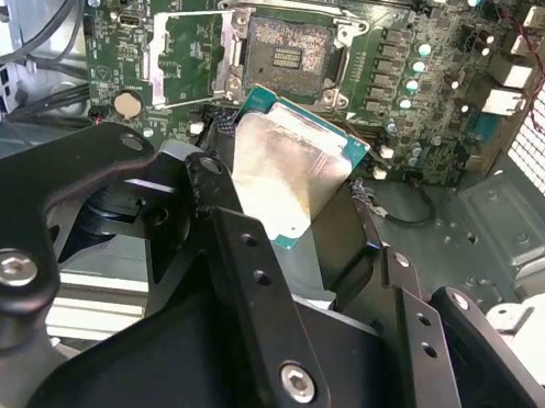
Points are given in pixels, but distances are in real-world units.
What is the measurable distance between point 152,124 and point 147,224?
0.810ft

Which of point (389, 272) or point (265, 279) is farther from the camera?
point (389, 272)

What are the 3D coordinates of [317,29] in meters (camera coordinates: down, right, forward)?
(-0.118, 0.030, 0.292)

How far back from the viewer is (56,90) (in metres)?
0.34

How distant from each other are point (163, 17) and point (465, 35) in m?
0.20

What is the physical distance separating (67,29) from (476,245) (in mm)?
322

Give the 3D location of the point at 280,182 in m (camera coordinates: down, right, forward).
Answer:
(-0.007, 0.003, 0.146)

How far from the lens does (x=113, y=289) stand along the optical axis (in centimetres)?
23.3

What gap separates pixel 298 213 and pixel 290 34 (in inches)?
7.29

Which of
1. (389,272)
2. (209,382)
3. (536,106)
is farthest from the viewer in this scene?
(536,106)

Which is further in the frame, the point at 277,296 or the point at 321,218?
the point at 321,218

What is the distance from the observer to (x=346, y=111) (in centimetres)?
33.2

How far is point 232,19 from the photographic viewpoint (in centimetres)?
28.6

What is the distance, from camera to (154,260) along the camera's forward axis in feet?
0.36

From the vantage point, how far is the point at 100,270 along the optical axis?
0.23 meters

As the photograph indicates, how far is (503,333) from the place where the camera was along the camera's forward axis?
25.8 cm

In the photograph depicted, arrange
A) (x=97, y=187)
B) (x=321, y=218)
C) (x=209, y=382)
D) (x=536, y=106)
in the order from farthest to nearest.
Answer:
(x=536, y=106) → (x=321, y=218) → (x=97, y=187) → (x=209, y=382)

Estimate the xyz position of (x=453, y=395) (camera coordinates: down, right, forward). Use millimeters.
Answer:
(32, 31, 75)

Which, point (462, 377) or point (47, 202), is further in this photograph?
point (462, 377)

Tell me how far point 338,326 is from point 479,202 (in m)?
0.26

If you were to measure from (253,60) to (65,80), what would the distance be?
0.495 feet

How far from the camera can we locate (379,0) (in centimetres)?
28.4

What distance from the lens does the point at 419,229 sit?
32.6 centimetres
